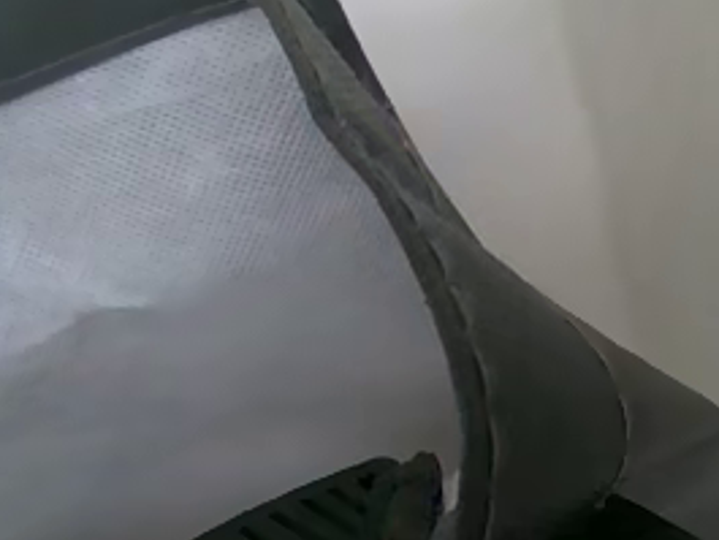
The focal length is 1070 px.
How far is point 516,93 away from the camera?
0.414 meters

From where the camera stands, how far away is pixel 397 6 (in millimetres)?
377

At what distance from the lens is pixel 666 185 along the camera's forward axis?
352 millimetres

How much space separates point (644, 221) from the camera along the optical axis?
0.395 metres

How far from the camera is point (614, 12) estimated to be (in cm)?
32.8
